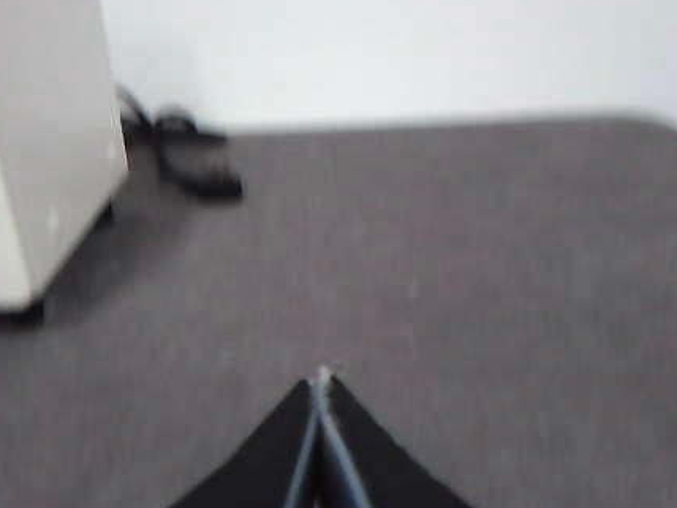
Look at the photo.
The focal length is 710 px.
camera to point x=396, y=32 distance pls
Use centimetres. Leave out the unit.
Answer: 72.8
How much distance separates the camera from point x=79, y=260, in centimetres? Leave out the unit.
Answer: 48.4
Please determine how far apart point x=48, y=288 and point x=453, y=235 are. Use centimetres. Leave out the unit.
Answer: 27.6
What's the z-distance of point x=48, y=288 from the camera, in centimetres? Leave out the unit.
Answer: 44.8
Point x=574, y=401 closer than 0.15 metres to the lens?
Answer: no
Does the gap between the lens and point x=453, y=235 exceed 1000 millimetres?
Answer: no
